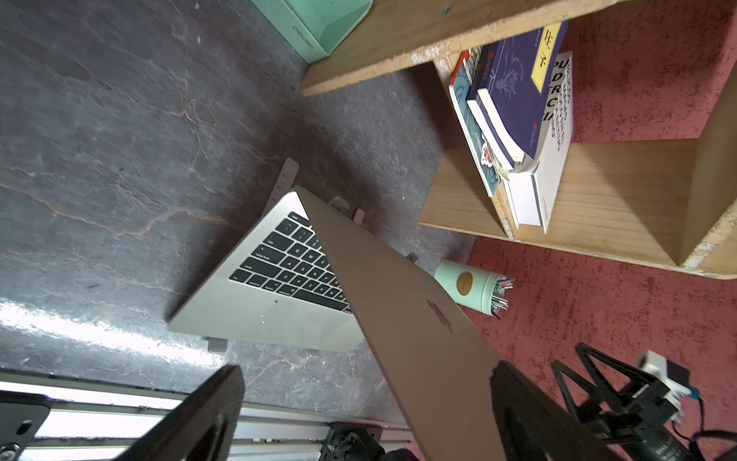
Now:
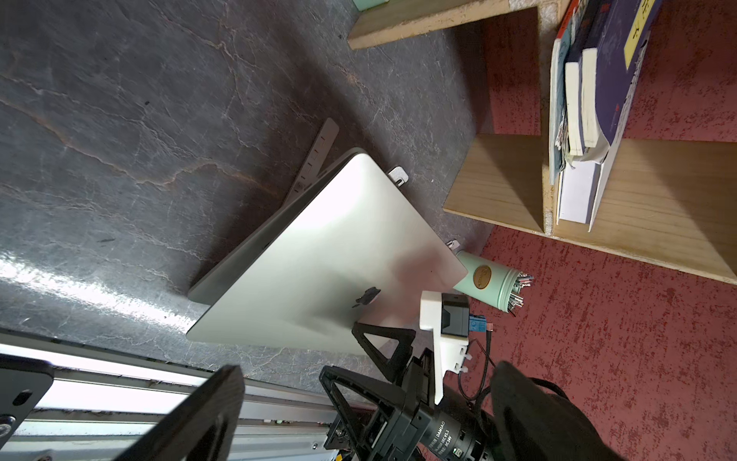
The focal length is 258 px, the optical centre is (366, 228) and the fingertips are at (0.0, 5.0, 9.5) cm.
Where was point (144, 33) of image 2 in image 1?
[116, 115]
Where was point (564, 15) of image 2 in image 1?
[456, 65]
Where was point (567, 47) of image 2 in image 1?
[467, 88]
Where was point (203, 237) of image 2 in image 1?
[179, 274]
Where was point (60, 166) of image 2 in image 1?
[51, 230]
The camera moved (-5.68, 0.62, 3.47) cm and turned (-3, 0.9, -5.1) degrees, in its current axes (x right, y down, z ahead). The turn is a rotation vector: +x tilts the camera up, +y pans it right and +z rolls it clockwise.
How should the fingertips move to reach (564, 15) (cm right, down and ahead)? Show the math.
Same point in image 1: (456, 65)
Lens distortion: small
Without the rotation = (456, 65) rotated by (3, -0.9, 5.1) degrees = (470, 55)
Parallax in x = 470 - 564 = -94 px
Pixels from centre = 470 - 366 = 104 px
Depth = (focal length * move right - pixels from centre * move ahead) / parallax = (258 * (-5.68) - 104 * 3.47) / (-94) = (-1465.44 - 360.88) / (-94) = -1826.32 / (-94) = 19.4 cm
Right of the camera ≈ 14.9 cm
Down from the camera ≈ -15.0 cm
Offset = (right, down, depth) - fingertips = (14.9, -15.0, 19.4) - (0.0, 5.0, 9.5) = (14.9, -20.0, 9.9) cm
Between the fingers? no
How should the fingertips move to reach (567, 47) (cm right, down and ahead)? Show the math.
Same point in image 1: (467, 88)
Lens distortion: small
Without the rotation = (467, 88) rotated by (3, -0.9, 5.1) degrees = (478, 81)
Parallax in x = 478 - 567 = -89 px
Pixels from centre = 478 - 366 = 112 px
Depth = (focal length * move right - pixels from centre * move ahead) / parallax = (258 * (-5.68) - 112 * 3.47) / (-89) = (-1465.44 - 388.64) / (-89) = -1854.08 / (-89) = 20.8 cm
Right of the camera ≈ 16.3 cm
Down from the camera ≈ -13.6 cm
Offset = (right, down, depth) - fingertips = (16.3, -13.6, 20.8) - (0.0, 5.0, 9.5) = (16.3, -18.6, 11.3) cm
Between the fingers? no
